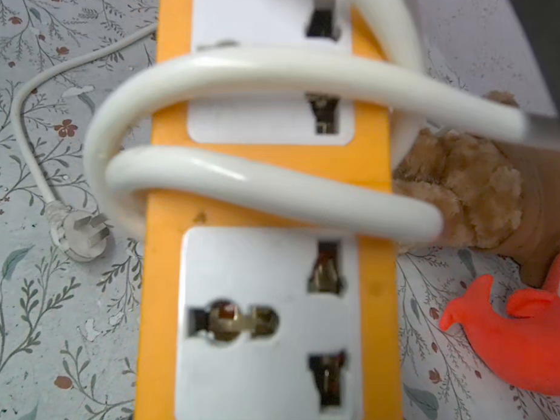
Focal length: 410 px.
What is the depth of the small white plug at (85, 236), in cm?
30.2
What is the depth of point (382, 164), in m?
0.081
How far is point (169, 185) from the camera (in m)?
0.076
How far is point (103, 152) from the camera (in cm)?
8.5
